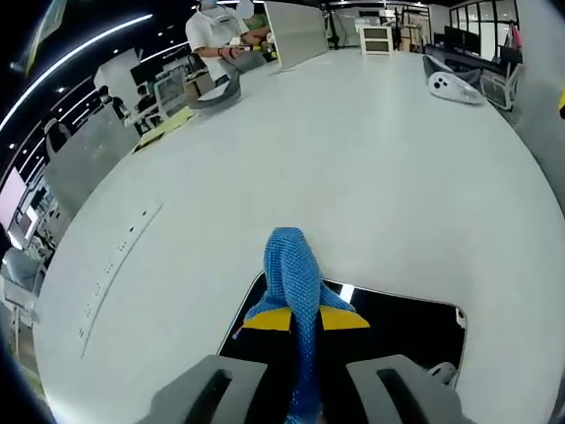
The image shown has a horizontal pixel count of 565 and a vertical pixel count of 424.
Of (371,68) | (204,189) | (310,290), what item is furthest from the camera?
(371,68)

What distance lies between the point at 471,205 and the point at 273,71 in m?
0.991

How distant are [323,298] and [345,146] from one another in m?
0.198

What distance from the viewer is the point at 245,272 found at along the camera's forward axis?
0.166 meters

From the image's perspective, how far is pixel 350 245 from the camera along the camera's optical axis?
15.6 centimetres

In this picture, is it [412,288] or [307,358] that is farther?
[412,288]

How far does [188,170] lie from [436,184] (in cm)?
35.4

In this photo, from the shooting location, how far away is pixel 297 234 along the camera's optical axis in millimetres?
134

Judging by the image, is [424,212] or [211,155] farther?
[211,155]

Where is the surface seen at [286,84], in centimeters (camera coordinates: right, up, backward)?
(0.6, 39.6, -55.8)

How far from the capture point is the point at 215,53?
99.6 cm

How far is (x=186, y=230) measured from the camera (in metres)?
0.222

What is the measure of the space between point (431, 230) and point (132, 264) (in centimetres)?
33.3

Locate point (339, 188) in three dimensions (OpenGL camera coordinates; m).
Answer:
(0.056, 0.024, -0.201)

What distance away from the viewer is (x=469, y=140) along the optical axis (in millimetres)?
200

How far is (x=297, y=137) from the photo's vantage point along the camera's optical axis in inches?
11.49

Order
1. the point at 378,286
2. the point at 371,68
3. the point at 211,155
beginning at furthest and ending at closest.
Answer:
the point at 371,68 > the point at 211,155 > the point at 378,286

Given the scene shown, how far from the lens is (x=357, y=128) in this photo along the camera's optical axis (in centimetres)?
27.2

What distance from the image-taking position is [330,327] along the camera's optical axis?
7.8 centimetres

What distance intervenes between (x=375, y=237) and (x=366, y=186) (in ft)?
0.199

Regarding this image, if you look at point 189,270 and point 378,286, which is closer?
point 378,286

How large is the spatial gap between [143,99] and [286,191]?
4453 millimetres

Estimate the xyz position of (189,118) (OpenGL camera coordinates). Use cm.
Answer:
(-31.7, 31.1, -59.7)
